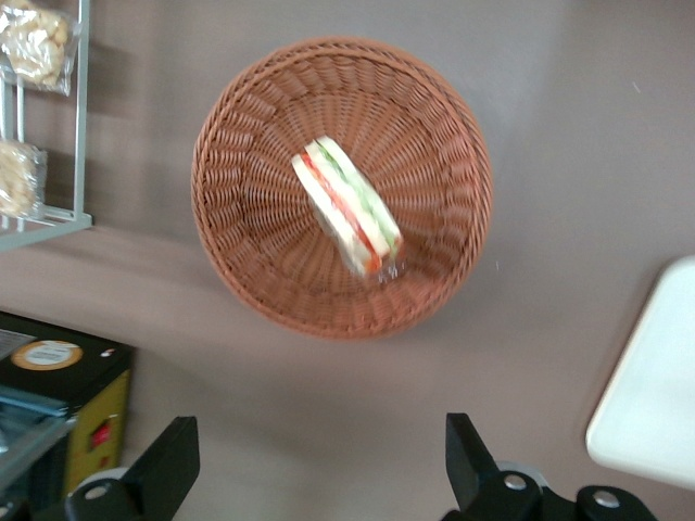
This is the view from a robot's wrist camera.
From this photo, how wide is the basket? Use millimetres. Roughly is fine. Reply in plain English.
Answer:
292 mm
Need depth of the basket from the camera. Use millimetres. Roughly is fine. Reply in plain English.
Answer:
It's roughly 453 mm from the lens.
